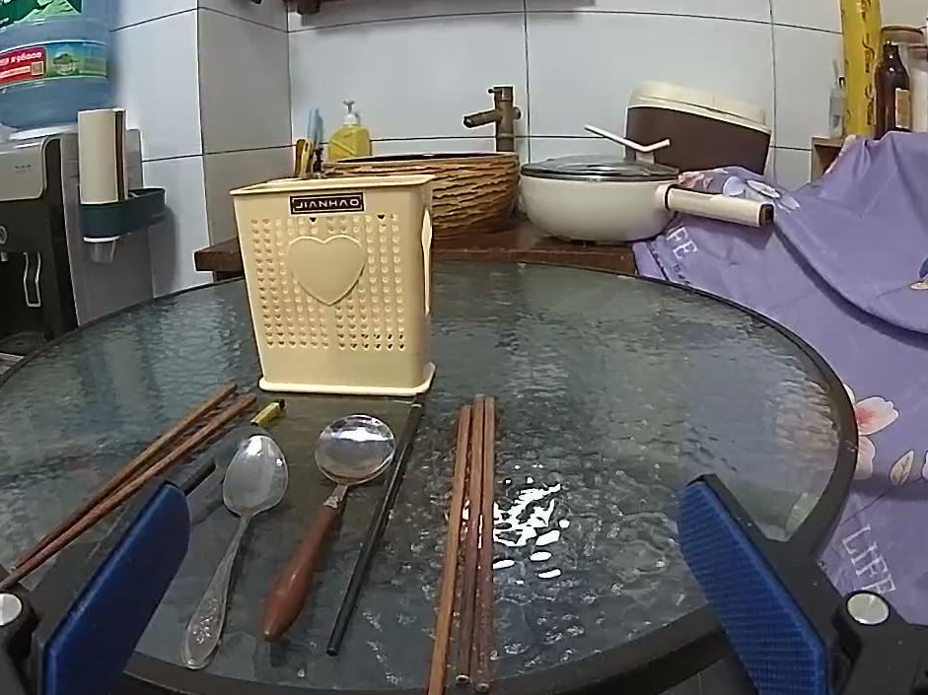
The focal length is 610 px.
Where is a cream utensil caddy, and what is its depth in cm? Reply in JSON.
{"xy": [333, 252], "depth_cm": 41.7}
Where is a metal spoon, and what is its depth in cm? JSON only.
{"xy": [257, 475], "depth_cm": 30.7}
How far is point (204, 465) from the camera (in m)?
0.347
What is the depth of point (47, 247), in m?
0.914
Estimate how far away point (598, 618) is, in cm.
21.9
